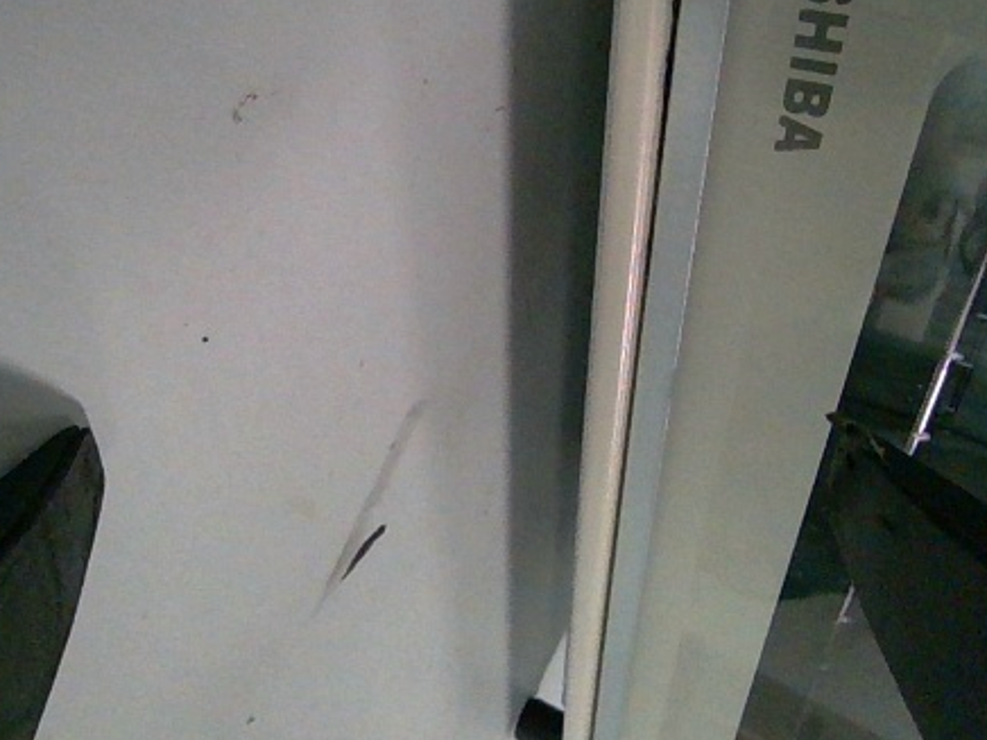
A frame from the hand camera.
Taken left-right from the claw, the oven located at (818, 256) is located 0.06 metres to the right.
The approach-axis offset between the TCP and the oven located at (818, 256) is 0.03 metres.
